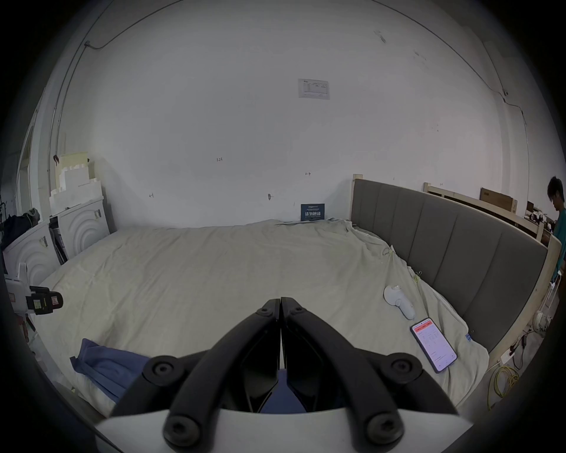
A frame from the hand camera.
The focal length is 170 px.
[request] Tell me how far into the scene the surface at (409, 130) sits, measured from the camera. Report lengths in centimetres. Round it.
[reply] 101 cm, roughly.
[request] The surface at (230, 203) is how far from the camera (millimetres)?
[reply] Roughly 1150 mm from the viewpoint.
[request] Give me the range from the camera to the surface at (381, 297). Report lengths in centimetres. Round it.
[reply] That's 43 cm.
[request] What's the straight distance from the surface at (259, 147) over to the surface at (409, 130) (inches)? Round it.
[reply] Approximately 50 in.
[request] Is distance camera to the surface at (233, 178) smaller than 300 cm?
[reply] yep
